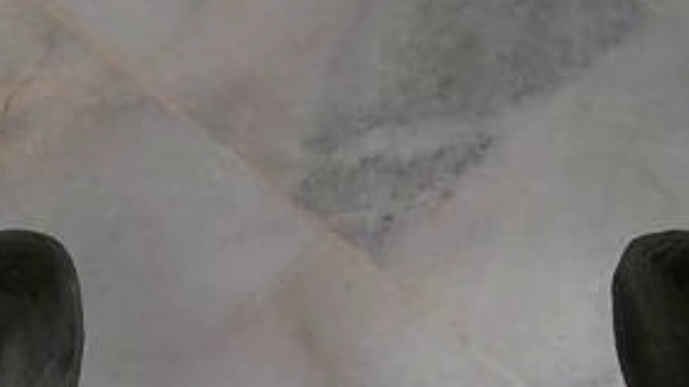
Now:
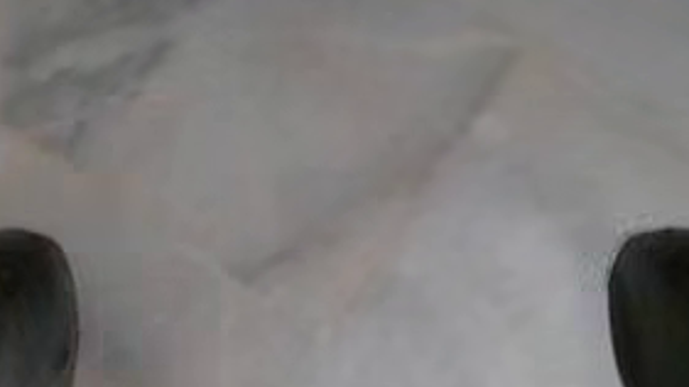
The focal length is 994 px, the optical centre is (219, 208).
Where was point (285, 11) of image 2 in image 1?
[619, 120]
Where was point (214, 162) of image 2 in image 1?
[532, 275]
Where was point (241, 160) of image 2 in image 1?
[561, 276]
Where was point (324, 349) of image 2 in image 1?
out of view
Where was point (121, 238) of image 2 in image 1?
[426, 345]
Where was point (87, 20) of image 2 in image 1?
[401, 108]
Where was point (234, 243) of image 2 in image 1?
[547, 363]
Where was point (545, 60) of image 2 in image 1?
out of view
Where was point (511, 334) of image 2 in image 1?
out of view
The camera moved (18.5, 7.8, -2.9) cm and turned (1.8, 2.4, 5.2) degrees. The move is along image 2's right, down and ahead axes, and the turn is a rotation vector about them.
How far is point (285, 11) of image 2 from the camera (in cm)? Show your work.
In image 1: (619, 120)
Lens distortion: small
With the camera's turn undone = (619, 120) rotated by (-1.8, -2.4, -5.2) degrees = (562, 119)
Disparity in x = 562 - 285 = 277 px
Pixels from centre = 562 - 219 = 343 px
Depth = (focal length × move right - pixels from centre × move ahead) / disparity = (994 × 18.5 - 343 × (-2.9)) / 277 = (18389 - (-994.7)) / 277 = 19383.7 / 277 = 70.0 cm
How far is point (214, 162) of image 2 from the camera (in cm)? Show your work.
In image 1: (532, 275)
Lens distortion: small
With the camera's turn undone = (532, 275) rotated by (-1.8, -2.4, -5.2) degrees = (494, 279)
Disparity in x = 494 - 214 = 280 px
Pixels from centre = 494 - 219 = 275 px
Depth = (focal length × move right - pixels from centre × move ahead) / disparity = (994 × 18.5 - 275 × (-2.9)) / 280 = (18389 - (-797.5)) / 280 = 19186.5 / 280 = 68.5 cm
